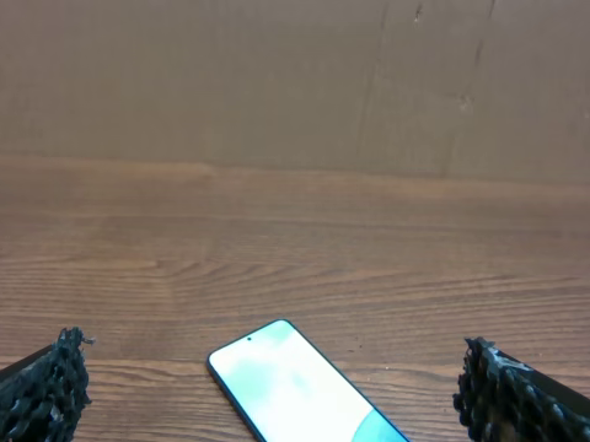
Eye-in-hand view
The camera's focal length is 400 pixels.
the phone located at <302, 387> alignment move from the gripper's centerline = right 17 mm; down 152 mm
the phone located at <302, 387> along-axis offset from the jaw tips = 126 mm
